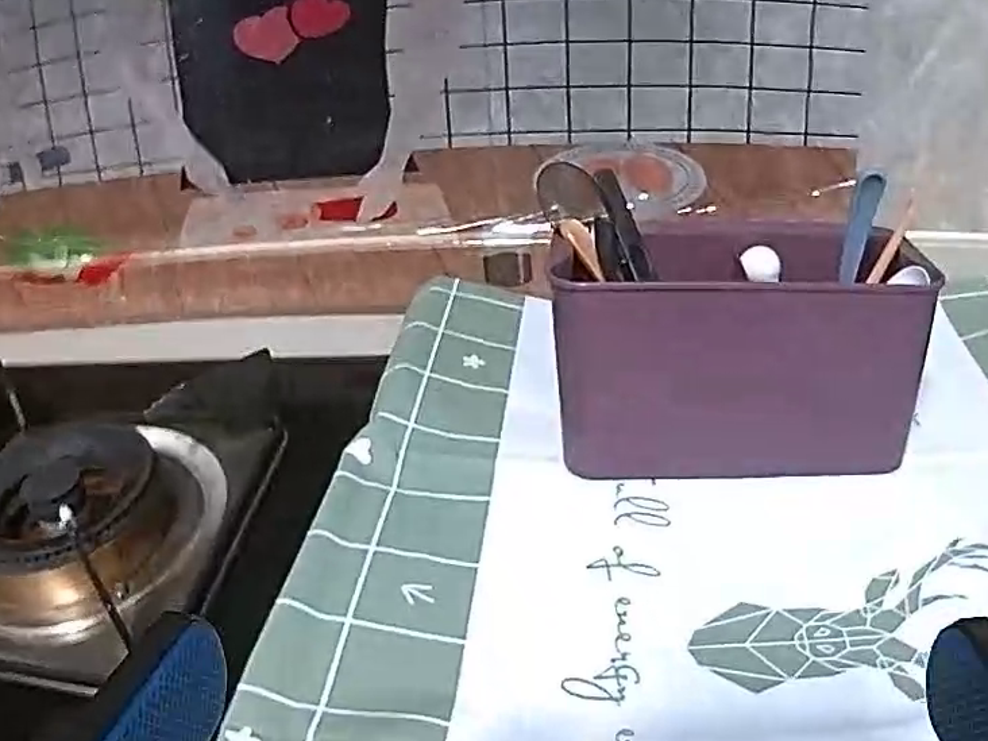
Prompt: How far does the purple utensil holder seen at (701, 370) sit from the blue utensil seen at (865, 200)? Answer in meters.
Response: 0.118m.

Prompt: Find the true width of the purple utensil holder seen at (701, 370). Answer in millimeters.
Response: 180mm.

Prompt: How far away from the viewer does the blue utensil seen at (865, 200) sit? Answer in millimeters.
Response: 384mm.

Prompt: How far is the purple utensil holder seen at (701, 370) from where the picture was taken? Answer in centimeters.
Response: 38.9cm.

